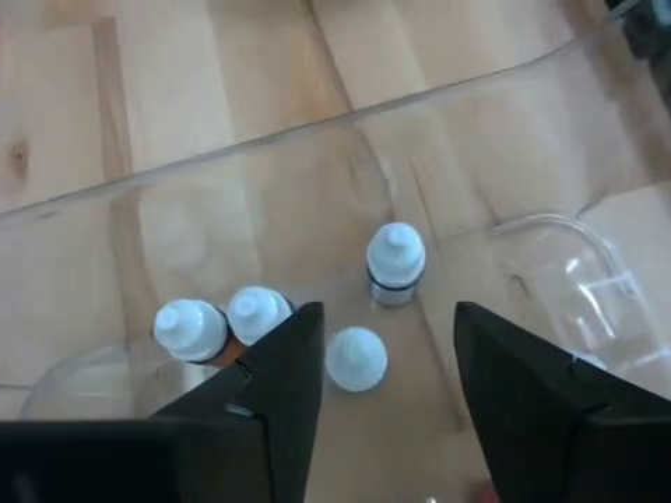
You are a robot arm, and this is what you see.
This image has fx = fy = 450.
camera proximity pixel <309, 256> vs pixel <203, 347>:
pixel <203, 347>
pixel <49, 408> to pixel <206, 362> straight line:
7.0 cm
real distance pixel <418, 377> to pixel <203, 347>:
7.6 cm
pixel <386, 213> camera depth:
18.3 cm
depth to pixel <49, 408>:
16.7 cm
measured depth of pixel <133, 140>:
20.1 cm
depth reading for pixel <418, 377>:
16.2 cm
